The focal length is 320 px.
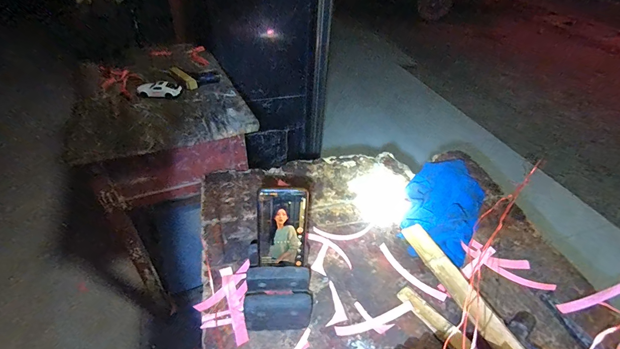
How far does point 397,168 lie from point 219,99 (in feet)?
1.608

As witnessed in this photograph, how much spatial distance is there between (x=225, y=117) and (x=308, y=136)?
62.5cm

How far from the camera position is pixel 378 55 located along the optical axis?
7.744ft

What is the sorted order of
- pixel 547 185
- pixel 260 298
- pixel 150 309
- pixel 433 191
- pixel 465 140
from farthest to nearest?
pixel 465 140
pixel 547 185
pixel 150 309
pixel 433 191
pixel 260 298

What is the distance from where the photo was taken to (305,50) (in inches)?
44.11

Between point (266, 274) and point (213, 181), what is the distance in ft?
1.068

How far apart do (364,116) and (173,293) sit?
1746 mm

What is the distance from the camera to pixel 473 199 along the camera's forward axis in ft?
2.363

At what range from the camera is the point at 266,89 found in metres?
1.179

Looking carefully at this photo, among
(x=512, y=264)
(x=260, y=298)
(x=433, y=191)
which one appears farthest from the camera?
(x=433, y=191)

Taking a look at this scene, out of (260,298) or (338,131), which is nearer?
(260,298)

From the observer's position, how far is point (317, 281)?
1.923 ft

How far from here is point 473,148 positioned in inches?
85.07

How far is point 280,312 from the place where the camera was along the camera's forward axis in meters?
0.485

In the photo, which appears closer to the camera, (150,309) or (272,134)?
(150,309)

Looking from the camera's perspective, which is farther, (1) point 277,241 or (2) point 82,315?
(2) point 82,315

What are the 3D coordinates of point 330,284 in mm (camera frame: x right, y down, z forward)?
(38, 204, 585)

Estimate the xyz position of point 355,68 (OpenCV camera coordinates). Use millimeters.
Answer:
(333, -772, 2301)

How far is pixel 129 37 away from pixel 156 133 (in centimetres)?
48.6

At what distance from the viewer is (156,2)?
1016 mm

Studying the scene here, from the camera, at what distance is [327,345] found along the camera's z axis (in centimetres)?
50.6

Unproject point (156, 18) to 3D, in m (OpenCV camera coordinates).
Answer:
(-0.490, -0.498, 1.021)

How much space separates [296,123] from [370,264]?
78.9cm
